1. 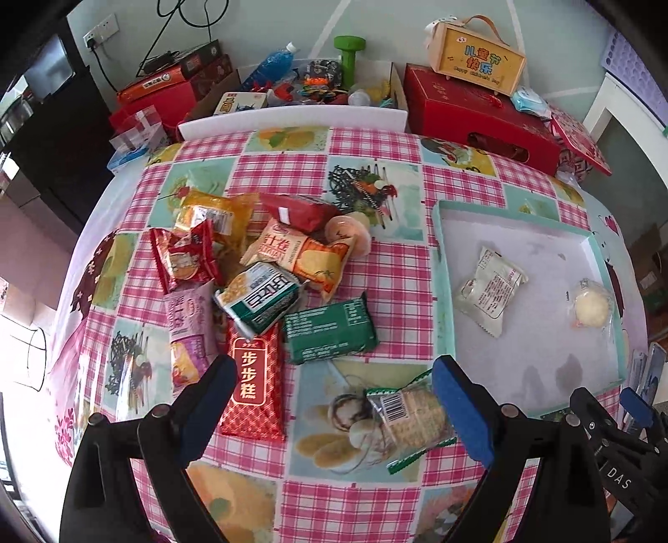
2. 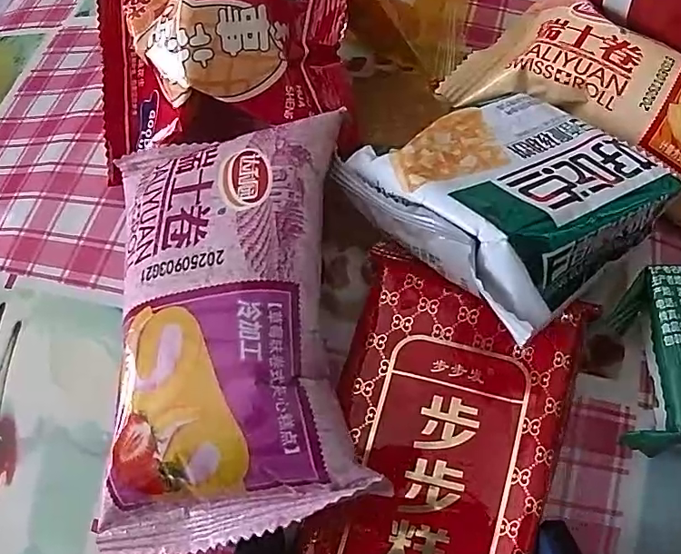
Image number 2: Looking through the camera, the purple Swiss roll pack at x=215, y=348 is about 100 mm away.
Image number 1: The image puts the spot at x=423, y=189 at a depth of 290 mm.
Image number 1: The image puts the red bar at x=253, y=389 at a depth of 203 mm.
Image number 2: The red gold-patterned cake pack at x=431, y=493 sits 108 mm from the camera.
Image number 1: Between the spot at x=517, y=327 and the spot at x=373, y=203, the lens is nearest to the spot at x=517, y=327.
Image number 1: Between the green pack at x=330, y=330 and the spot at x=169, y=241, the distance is 180 mm.
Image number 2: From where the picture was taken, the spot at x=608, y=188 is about 112 mm away.
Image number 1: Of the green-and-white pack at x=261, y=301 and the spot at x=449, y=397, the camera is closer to the spot at x=449, y=397.
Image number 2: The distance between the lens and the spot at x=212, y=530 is 95 mm.
